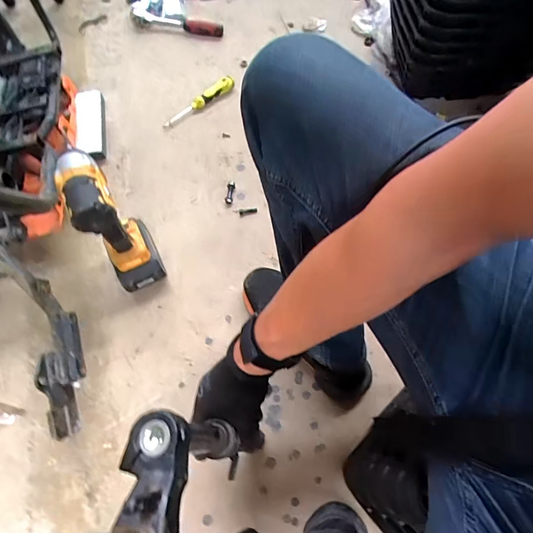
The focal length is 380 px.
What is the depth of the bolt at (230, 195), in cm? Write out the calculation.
Opposite edges: (232, 181), (228, 205)
Real size across the view ≈ 5.1 cm
Size in pixels = sqrt((232 - 228)^2 + (205 - 181)^2) = 24 px
Depth = focal length * real size / size in pixels = 380 * 5.1 / 24 = 80.7 cm
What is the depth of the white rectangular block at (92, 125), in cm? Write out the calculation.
Opposite edges: (95, 89), (96, 160)
Real size across the view ≈ 16.5 cm
Size in pixels = sqrt((96 - 95)^2 + (160 - 89)^2) = 71 px
Depth = focal length * real size / size in pixels = 380 * 16.5 / 71 = 88.3 cm
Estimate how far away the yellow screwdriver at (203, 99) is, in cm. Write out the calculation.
Opposite edges: (163, 126), (233, 80)
Real size across the view ≈ 20.1 cm
Size in pixels = sqrt((233 - 163)^2 + (126 - 80)^2) = 84 px
Depth = focal length * real size / size in pixels = 380 * 20.1 / 84 = 90.9 cm
